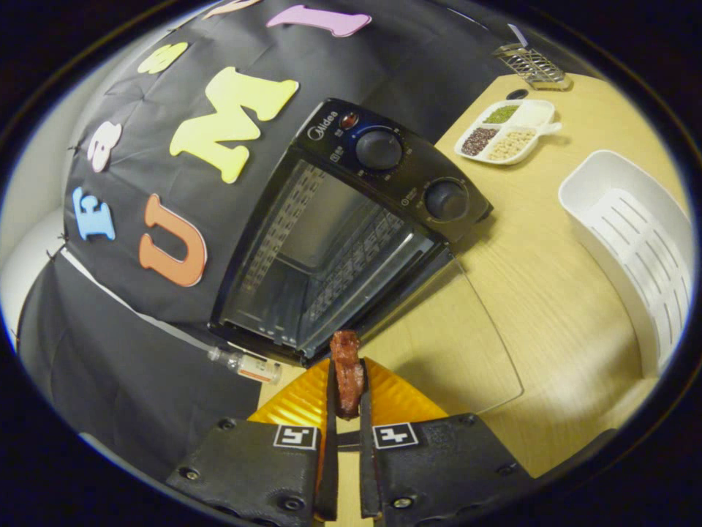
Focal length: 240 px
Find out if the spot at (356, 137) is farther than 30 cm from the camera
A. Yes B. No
B. No
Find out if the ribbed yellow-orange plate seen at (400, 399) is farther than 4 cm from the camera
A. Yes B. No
A. Yes
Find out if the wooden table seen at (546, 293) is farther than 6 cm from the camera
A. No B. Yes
B. Yes
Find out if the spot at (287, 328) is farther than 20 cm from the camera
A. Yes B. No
A. Yes
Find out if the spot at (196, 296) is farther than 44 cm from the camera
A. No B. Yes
B. Yes
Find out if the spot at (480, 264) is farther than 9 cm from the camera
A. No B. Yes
B. Yes
